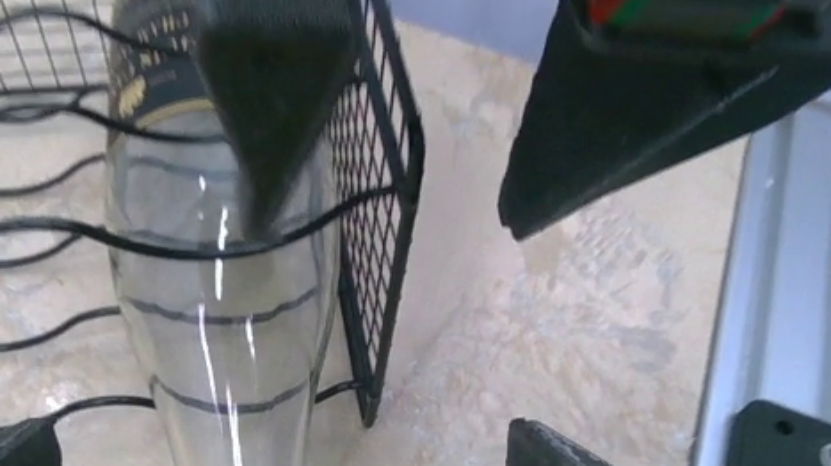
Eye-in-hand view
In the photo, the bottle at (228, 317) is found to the left of the gripper.
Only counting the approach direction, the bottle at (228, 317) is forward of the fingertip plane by 7 cm.
